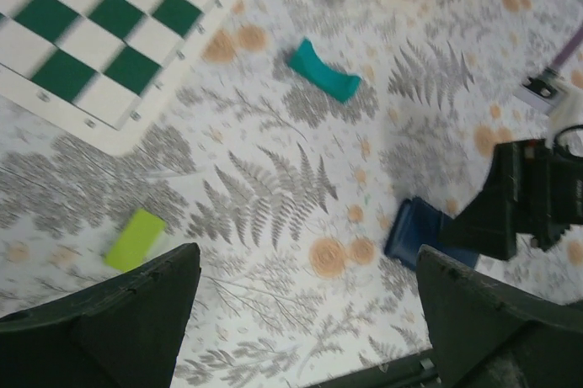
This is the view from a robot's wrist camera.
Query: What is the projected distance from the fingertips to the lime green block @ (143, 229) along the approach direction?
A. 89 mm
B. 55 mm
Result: A
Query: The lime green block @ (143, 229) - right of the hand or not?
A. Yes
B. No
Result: B
